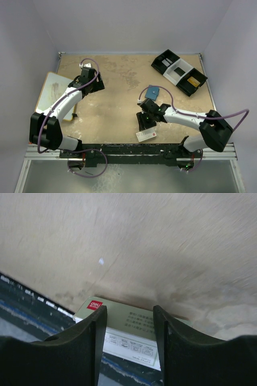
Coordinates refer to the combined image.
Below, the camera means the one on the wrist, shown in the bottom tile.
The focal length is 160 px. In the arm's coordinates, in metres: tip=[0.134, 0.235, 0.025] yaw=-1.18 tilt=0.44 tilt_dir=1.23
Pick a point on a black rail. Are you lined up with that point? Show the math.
Black rail: pixel (36, 309)
Going straight down, the gripper lands at: (135, 297)
Error right in the image ≈ -0.155 m
Error up in the image ≈ -0.057 m
Image right, in the arm's axes = (cos(yaw), sin(yaw)) = (cos(-1.18), sin(-1.18)) = (0.381, -0.925)
Image up, in the arm's axes = (-sin(yaw), cos(yaw)) = (0.925, 0.381)
Move = error right × image right + error up × image up = -0.155 × (0.381, -0.925) + (-0.057) × (0.925, 0.381) = (-0.112, 0.122) m
Target = tip + move = (0.134, 0.235) + (-0.112, 0.122) = (0.022, 0.357) m
Distance to move = √((-0.112)² + 0.122²) = 0.166 m
Lined up (within 0.02 m)? 0.166 ≥ 0.02, so no
